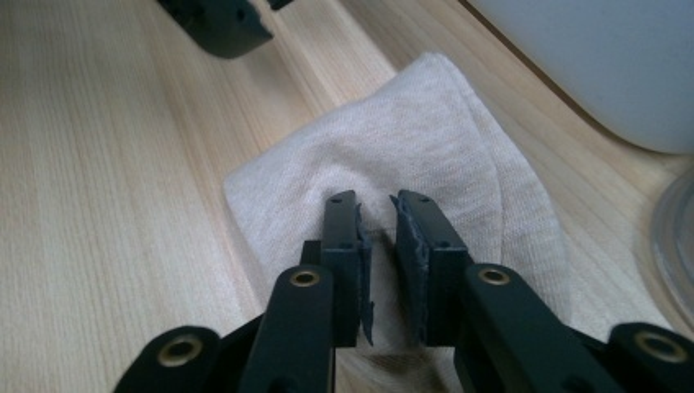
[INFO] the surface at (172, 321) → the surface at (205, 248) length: 2.6 centimetres
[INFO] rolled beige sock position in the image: not in the image
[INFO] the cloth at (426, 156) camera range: 9.2 centimetres
